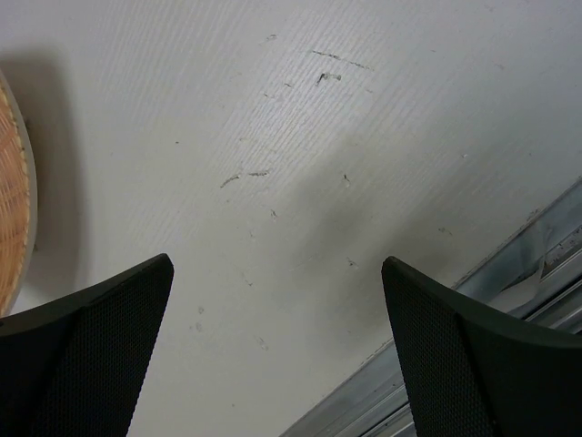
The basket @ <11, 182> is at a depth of 28.5 cm.
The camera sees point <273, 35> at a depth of 19.3 cm.
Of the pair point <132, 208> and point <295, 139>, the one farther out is point <132, 208>.
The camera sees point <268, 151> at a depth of 21.1 cm.
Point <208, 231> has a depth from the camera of 24.2 cm.
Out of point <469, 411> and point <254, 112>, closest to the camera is point <469, 411>.
